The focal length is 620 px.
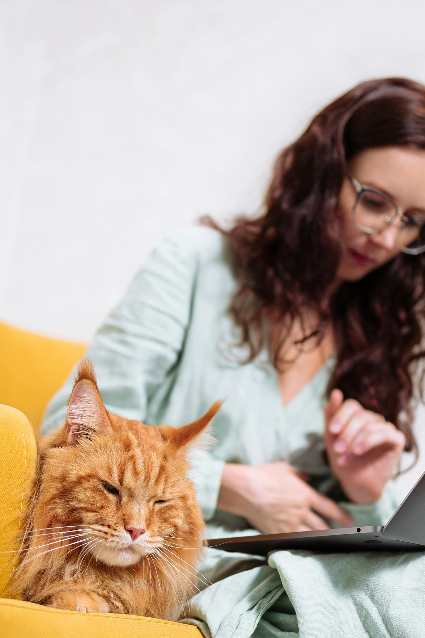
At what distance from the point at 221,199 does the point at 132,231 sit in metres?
0.32

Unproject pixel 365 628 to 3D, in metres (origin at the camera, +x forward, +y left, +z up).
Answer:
(0.73, -0.19, -0.38)

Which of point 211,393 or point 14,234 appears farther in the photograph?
point 14,234

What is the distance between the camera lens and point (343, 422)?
1.24 meters

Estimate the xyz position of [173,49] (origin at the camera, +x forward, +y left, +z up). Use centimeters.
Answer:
(212, 13, 89)

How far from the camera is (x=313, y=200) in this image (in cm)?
148

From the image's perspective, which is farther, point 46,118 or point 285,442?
point 46,118

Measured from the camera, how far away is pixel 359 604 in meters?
0.75

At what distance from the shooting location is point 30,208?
2.17 metres

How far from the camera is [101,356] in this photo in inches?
49.5

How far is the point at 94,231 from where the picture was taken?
2159mm

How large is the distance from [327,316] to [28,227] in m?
1.16

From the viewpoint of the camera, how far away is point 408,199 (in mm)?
1402

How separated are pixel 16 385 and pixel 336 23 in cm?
152

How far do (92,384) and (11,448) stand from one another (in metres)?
0.13

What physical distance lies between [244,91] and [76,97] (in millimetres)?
573

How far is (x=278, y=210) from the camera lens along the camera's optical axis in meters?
1.54

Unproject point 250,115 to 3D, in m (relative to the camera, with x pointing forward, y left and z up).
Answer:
(2.09, -0.13, 0.67)

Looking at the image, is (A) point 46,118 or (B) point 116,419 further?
(A) point 46,118

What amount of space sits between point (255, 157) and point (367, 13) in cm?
57

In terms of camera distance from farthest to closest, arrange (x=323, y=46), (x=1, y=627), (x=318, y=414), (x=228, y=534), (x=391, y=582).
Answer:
(x=323, y=46) → (x=318, y=414) → (x=228, y=534) → (x=391, y=582) → (x=1, y=627)

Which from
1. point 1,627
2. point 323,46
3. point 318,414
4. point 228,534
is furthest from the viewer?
point 323,46

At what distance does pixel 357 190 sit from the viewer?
55.8 inches
